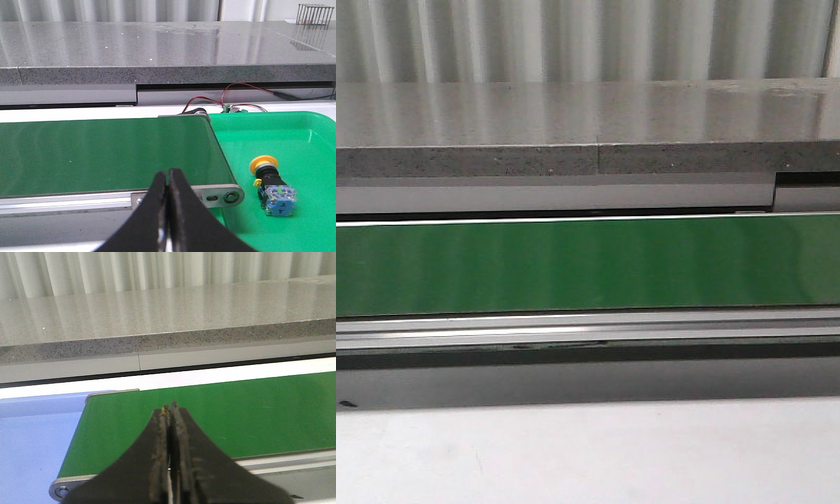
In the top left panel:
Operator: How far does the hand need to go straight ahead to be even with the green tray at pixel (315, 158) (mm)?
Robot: roughly 246 mm
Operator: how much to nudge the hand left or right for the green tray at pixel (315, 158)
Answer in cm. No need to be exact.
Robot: right by 22 cm
